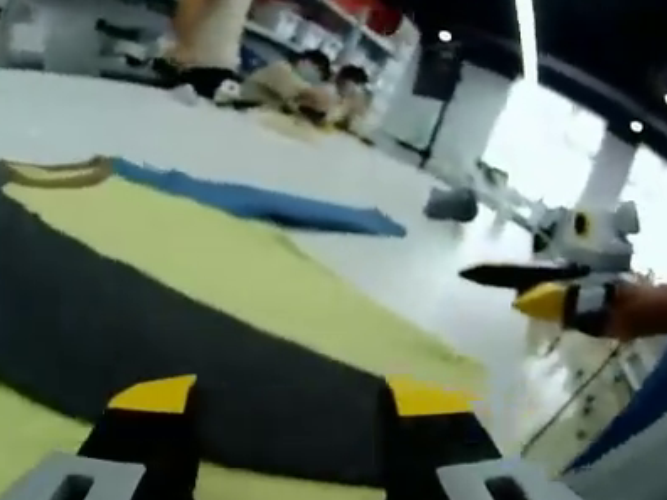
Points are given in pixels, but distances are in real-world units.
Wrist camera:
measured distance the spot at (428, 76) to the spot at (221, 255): 7.3 feet.
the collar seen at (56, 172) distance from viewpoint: 0.9 feet.
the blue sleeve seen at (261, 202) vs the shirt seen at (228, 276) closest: The shirt.
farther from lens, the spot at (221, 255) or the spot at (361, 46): The spot at (361, 46).
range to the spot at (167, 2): 7.0 feet.
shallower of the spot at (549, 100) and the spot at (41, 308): The spot at (41, 308).
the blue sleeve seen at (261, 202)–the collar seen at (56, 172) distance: 0.8 feet.
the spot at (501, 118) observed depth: 15.9 feet.
